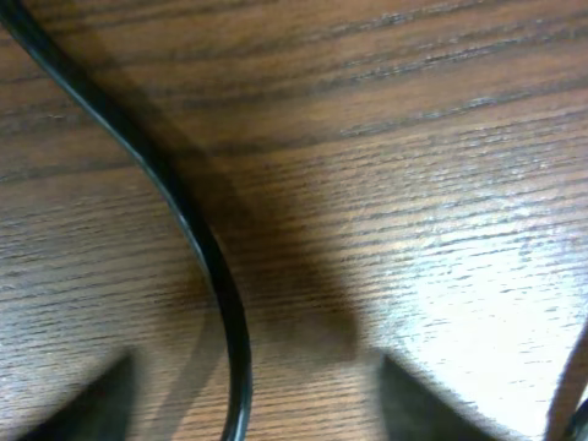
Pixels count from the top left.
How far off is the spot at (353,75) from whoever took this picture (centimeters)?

8.6 cm.

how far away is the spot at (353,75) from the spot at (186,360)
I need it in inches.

3.2 in.

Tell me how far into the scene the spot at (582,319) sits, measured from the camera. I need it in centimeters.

10.6 cm.

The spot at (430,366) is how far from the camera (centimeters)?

10.8 cm.

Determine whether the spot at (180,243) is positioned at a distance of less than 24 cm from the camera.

Yes.

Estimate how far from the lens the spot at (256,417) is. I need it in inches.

4.3 in.

